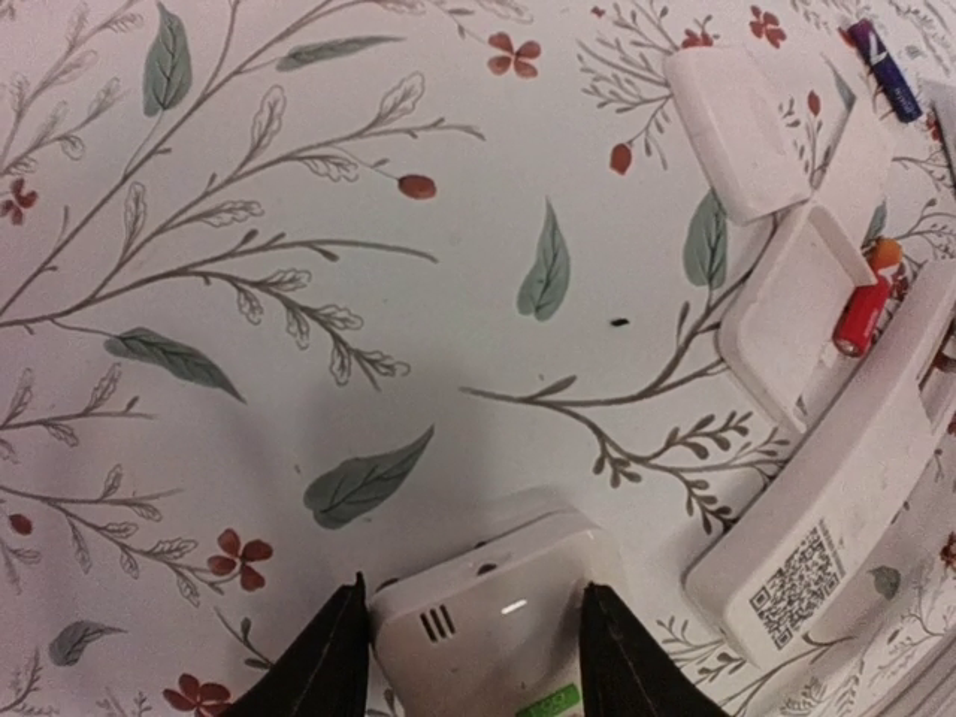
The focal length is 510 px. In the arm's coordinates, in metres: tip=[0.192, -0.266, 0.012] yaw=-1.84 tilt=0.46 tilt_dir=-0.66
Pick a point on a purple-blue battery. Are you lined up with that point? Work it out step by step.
Purple-blue battery: at (874, 53)
Spot straight below the gripper: (475, 609)
Gap right in the picture ≈ 0.156 m
Gap up in the picture ≈ 0.164 m
Picture right, in the arm's axes = (cos(yaw), sin(yaw)) = (cos(-1.84), sin(-1.84)) = (-0.266, -0.964)
Picture up, in the arm's axes = (-sin(yaw), cos(yaw)) = (0.964, -0.266)
Move = gap right × picture right + gap up × picture up = 0.156 × (-0.266, -0.964) + 0.164 × (0.964, -0.266) = (0.117, -0.194) m
Target = tip + move = (0.192, -0.266) + (0.117, -0.194) = (0.309, -0.460) m
Length of the move = √(0.117² + (-0.194)²) = 0.227 m
Lined up (within 0.02 m)? 0.227 ≥ 0.02, so no
